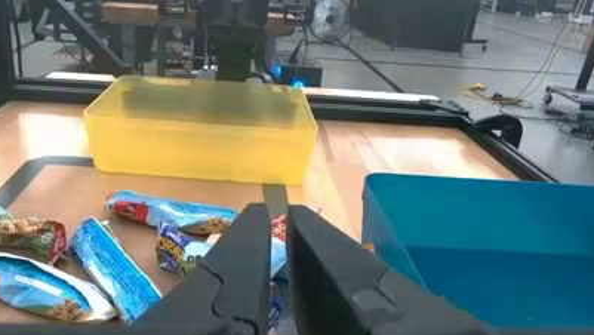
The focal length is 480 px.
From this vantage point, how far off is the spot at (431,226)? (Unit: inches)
17.7 in.
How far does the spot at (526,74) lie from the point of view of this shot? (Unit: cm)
492.8 cm.
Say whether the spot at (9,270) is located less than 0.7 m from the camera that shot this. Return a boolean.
True
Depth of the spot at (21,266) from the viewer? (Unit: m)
0.317 m.
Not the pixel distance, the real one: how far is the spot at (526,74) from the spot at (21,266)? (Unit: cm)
528.1 cm.
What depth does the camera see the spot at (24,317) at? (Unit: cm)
30.1 cm.
